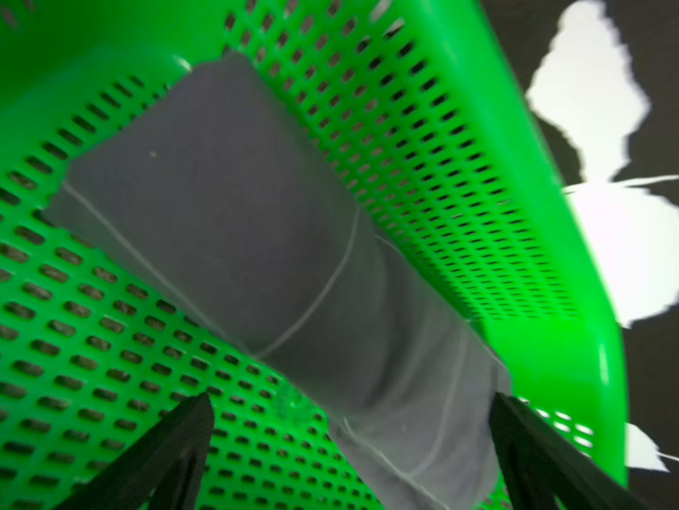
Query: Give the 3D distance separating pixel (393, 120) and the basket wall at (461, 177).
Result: roughly 40 millimetres
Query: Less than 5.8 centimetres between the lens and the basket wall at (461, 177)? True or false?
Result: false
